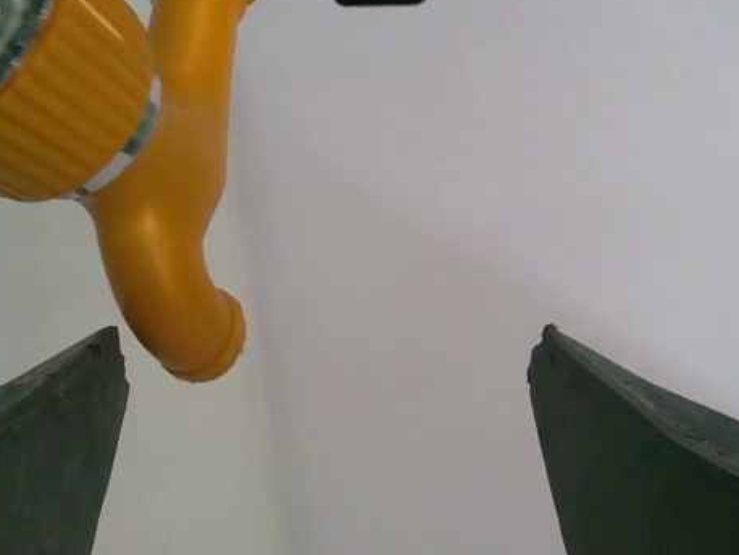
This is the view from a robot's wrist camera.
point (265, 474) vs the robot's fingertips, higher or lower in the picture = lower
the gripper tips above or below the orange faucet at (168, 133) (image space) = below
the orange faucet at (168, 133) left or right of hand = left
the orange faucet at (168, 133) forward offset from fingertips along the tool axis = 1.9 centimetres
